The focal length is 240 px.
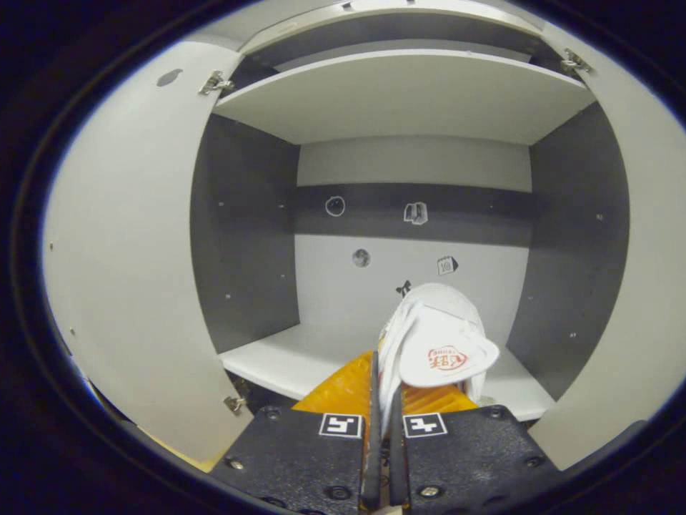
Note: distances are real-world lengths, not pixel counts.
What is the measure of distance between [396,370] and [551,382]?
0.281 meters

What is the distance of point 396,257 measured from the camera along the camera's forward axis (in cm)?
44.0

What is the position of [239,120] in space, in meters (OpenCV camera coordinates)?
(-0.189, -0.259, 0.291)

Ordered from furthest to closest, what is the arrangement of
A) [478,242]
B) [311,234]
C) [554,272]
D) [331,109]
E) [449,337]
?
1. [311,234]
2. [478,242]
3. [331,109]
4. [554,272]
5. [449,337]

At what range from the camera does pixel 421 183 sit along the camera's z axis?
39.8 cm

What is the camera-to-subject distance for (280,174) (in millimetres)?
437

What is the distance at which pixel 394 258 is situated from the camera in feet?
1.447

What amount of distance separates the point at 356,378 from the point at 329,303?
40.9 cm

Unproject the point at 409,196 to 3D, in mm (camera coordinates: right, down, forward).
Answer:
(123, -134, 411)

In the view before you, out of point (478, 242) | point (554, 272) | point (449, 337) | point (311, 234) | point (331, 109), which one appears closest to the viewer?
point (449, 337)

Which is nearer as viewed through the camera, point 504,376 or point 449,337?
point 449,337

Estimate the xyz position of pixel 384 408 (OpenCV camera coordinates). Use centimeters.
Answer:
(1.5, 7.8, 8.2)

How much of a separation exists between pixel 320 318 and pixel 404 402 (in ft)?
1.527

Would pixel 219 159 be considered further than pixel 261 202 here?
No

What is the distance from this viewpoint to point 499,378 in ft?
0.828

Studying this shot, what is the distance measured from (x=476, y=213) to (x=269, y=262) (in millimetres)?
415

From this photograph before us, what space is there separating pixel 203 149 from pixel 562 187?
1.705ft

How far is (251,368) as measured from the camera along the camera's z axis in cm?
29.7

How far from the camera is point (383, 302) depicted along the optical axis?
465 mm

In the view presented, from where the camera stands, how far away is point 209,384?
258mm

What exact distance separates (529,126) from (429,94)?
0.180 metres

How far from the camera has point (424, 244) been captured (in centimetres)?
41.6

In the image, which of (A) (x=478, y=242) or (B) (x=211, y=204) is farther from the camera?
(A) (x=478, y=242)
